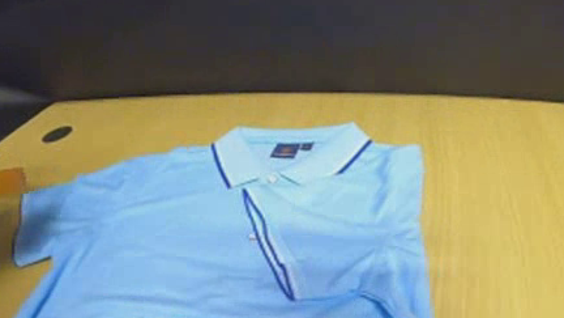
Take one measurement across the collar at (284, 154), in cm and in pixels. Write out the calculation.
Real span ~ 17.5 cm
Edge pixels: (216, 158), (365, 150)
Span in the image = sqrt((365 - 216)**2 + (158 - 150)**2) = 149 px
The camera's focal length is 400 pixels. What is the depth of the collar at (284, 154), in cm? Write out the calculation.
Depth = focal length * real span / span in the image = 400 * 17.5 / 149 = 47.0 cm
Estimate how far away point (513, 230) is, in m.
0.326
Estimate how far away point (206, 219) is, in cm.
39.0
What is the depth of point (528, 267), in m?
0.290
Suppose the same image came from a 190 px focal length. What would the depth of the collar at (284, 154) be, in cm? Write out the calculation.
Depth = focal length * real span / span in the image = 190 * 17.5 / 149 = 22.3 cm
